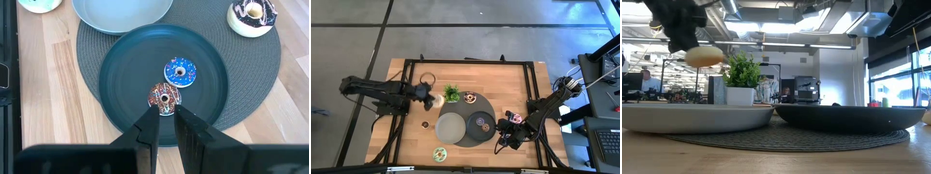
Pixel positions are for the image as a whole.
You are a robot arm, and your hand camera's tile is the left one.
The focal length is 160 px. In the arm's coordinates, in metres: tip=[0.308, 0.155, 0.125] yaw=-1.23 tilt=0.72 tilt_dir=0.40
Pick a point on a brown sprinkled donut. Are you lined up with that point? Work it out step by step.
Brown sprinkled donut: at (164, 98)
Going straight down, the gripper lands at: (166, 130)
Offset right in the picture: about -0.002 m
Offset up in the picture: about 0.045 m
Picture right, in the arm's axes = (cos(yaw), sin(yaw)) = (cos(-1.23), sin(-1.23)) = (0.334, -0.942)
Picture up, in the arm's axes = (-sin(yaw), cos(yaw)) = (0.942, 0.334)
Move = offset right * picture right + offset up * picture up = -0.002 * (0.334, -0.942) + 0.045 * (0.942, 0.334) = (0.042, 0.017) m
Goal = tip + move = (0.308, 0.155) + (0.042, 0.017) = (0.350, 0.172) m
Length of the move = sqrt(0.042^2 + 0.017^2) = 0.045 m
Lined up (within 0.02 m)? 0.045 >= 0.02, so no
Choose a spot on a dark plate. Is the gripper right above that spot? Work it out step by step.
Dark plate: at (126, 72)
Going straight down, the gripper lands at: (166, 130)
Offset right in the picture: about -0.063 m
Offset up in the picture: about 0.090 m
Picture right, in the arm's axes = (cos(yaw), sin(yaw)) = (cos(-1.23), sin(-1.23)) = (0.334, -0.942)
Picture up, in the arm's axes = (-sin(yaw), cos(yaw)) = (0.942, 0.334)
Move = offset right * picture right + offset up * picture up = -0.063 * (0.334, -0.942) + 0.090 * (0.942, 0.334) = (0.064, 0.089) m
Goal = tip + move = (0.308, 0.155) + (0.064, 0.089) = (0.372, 0.244) m
Length of the move = sqrt(0.064^2 + 0.089^2) = 0.110 m
Lined up (within 0.02 m)? 0.110 >= 0.02, so no
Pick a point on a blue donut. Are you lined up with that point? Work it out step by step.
Blue donut: at (179, 72)
Going straight down, the gripper lands at: (166, 130)
Offset right in the picture: about 0.023 m
Offset up in the picture: about 0.087 m
Picture right, in the arm's axes = (cos(yaw), sin(yaw)) = (cos(-1.23), sin(-1.23)) = (0.334, -0.942)
Picture up, in the arm's axes = (-sin(yaw), cos(yaw)) = (0.942, 0.334)
Move = offset right * picture right + offset up * picture up = 0.023 * (0.334, -0.942) + 0.087 * (0.942, 0.334) = (0.090, 0.007) m
Goal = tip + move = (0.308, 0.155) + (0.090, 0.007) = (0.398, 0.162) m
Length of the move = sqrt(0.090^2 + 0.007^2) = 0.090 m
Lined up (within 0.02 m)? 0.090 >= 0.02, so no
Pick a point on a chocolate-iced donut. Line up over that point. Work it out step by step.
Chocolate-iced donut: at (252, 17)
Going straight down, the gripper lands at: (166, 130)
Offset right in the picture: about 0.154 m
Offset up in the picture: about 0.188 m
Picture right, in the arm's axes = (cos(yaw), sin(yaw)) = (cos(-1.23), sin(-1.23)) = (0.334, -0.942)
Picture up, in the arm's axes = (-sin(yaw), cos(yaw)) = (0.942, 0.334)
Move = offset right * picture right + offset up * picture up = 0.154 * (0.334, -0.942) + 0.188 * (0.942, 0.334) = (0.229, -0.082) m
Goal = tip + move = (0.308, 0.155) + (0.229, -0.082) = (0.537, 0.073) m
Length of the move = sqrt(0.229^2 + (-0.082)^2) = 0.243 m
Already lined up (within 0.02 m)? 0.243 >= 0.02, so no
